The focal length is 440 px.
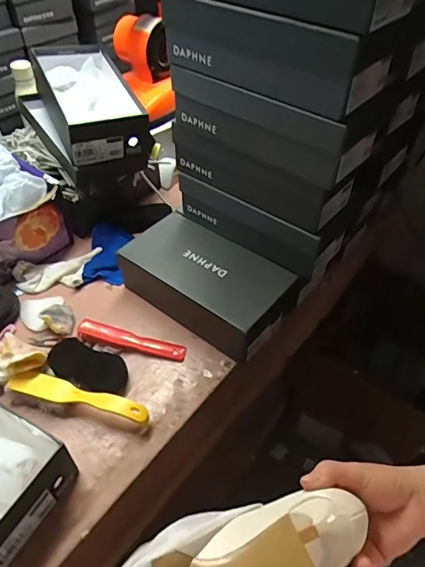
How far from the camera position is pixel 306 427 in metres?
1.291

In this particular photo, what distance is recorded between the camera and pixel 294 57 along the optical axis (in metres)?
0.508

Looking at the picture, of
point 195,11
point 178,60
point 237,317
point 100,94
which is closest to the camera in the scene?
point 195,11

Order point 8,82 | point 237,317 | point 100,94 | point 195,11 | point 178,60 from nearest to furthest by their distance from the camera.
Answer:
point 195,11 < point 178,60 < point 237,317 < point 100,94 < point 8,82

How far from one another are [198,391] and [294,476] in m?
0.779

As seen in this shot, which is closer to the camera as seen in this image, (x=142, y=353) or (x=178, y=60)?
(x=178, y=60)

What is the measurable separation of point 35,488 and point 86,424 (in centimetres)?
12.1

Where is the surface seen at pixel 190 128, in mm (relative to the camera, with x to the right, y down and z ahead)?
(-34, -245, 694)

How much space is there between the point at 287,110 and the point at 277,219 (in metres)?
0.185

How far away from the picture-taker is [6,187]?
83.2 cm

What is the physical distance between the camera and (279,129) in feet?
1.921

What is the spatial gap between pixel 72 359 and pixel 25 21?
2.756 feet

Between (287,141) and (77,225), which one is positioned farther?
(77,225)

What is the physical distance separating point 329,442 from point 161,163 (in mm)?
908

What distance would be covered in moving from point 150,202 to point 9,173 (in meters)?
0.287

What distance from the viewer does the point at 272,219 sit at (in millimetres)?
714

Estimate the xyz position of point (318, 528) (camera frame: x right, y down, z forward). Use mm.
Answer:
(78, 179, 321)

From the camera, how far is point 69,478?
1.935 ft

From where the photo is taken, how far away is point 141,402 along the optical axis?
0.687m

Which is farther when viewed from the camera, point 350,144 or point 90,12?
point 90,12

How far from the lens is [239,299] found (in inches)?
29.01

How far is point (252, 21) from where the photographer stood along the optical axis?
0.519 metres

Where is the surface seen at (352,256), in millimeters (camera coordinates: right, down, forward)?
(368, -71, 1152)
